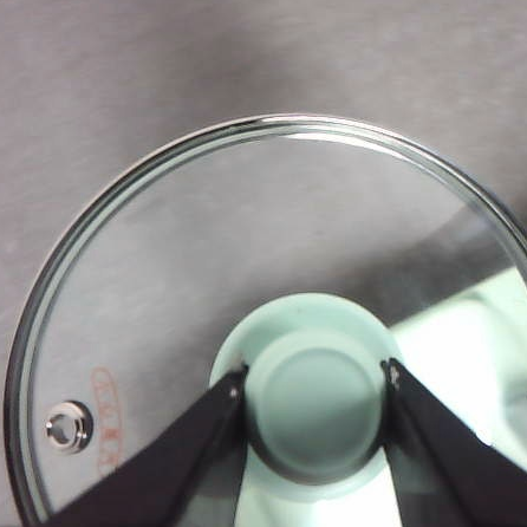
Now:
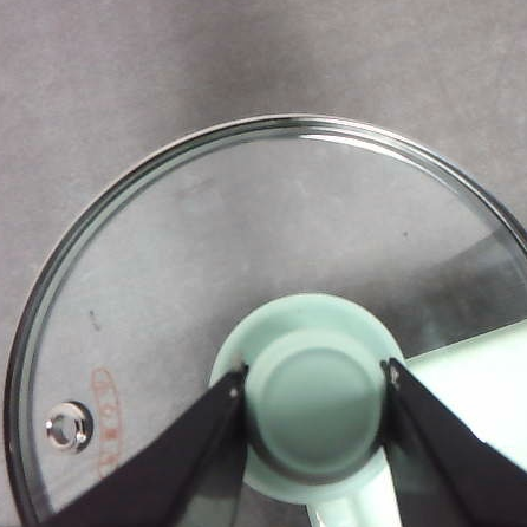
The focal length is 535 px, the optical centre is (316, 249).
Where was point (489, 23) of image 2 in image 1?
[377, 12]
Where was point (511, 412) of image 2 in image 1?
hidden
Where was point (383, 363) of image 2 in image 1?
on the gripper
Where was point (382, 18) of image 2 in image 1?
[269, 21]
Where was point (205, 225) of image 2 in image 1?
[113, 252]
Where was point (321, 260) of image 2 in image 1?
[235, 272]
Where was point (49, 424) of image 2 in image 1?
moved
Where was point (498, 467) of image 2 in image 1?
on the gripper
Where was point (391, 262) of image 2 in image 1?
[305, 265]
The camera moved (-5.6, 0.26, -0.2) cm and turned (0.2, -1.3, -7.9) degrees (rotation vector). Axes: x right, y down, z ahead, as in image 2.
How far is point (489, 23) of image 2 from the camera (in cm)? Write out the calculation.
In image 1: (377, 12)
Lens distortion: small
Without the rotation = (377, 12) rotated by (-0.2, 1.3, 7.9) degrees = (421, 25)
Disparity in x = 421 − 489 = -68 px
Pixels from centre = 421 − 316 = 105 px
Depth = (focal length × move right − pixels from centre × move ahead) ÷ disparity = (535 × (-5.6) − 105 × (-0.2)) ÷ (-68) = (-2996 − (-21)) ÷ (-68) = -2975 ÷ (-68) = 43.8 cm
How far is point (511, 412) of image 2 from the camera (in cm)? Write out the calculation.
In image 1: hidden, so can't triangulate
Estimated depth ≈ 28.7 cm
